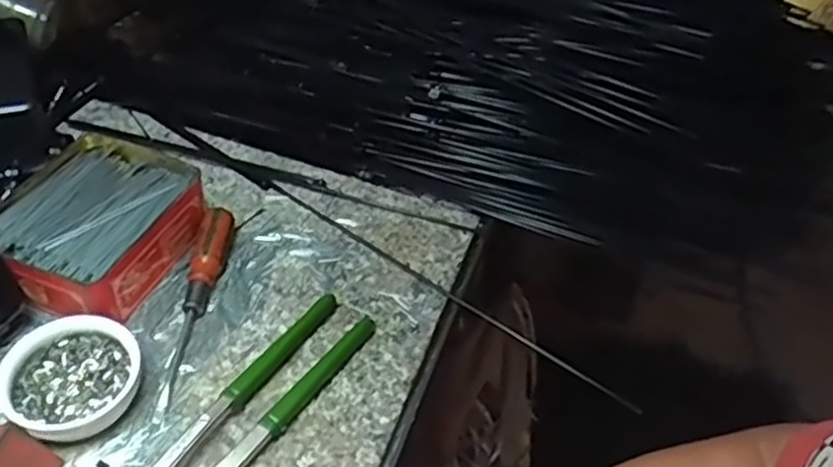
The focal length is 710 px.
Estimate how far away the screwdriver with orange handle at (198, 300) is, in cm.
44.5
